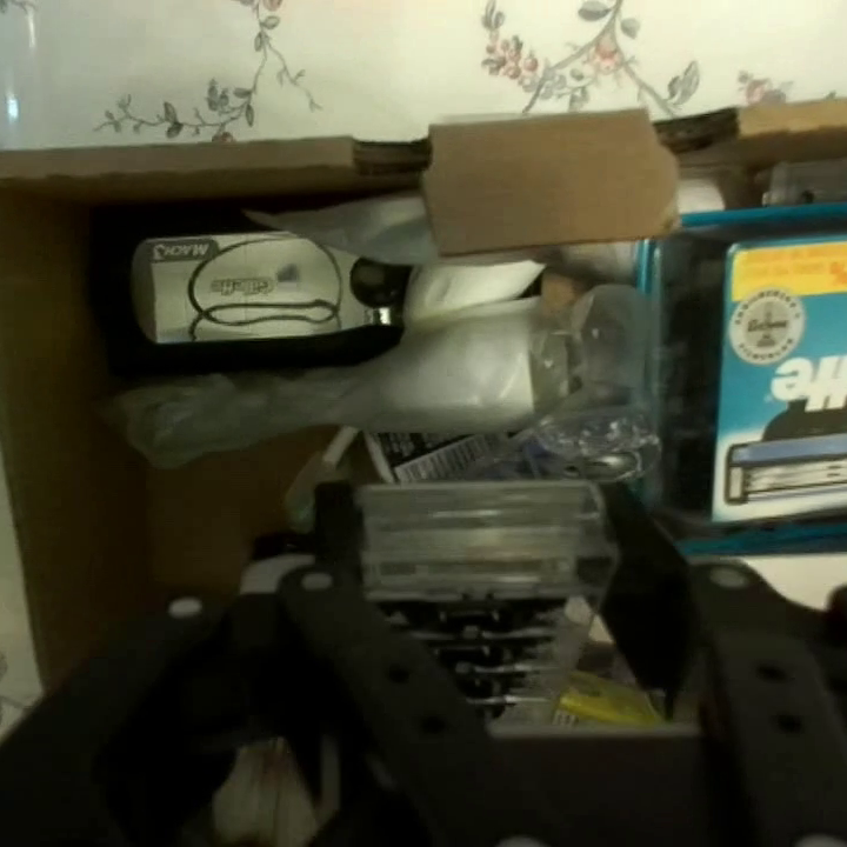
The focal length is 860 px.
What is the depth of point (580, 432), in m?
0.245
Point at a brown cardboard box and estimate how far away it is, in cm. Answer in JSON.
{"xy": [134, 533], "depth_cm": 31.2}
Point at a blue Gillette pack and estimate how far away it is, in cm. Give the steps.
Pixel: (840, 409)
Endpoints: (841, 225), (846, 510)
Apparent span = √((846 - 841)² + (510 - 225)²) = 285 px
Real span ≈ 8.2 cm
Distance from the camera = focal length × real span / apparent span = 860 × 8.2 / 285 = 24.7 cm
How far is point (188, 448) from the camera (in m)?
0.261
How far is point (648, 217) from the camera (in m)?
0.187
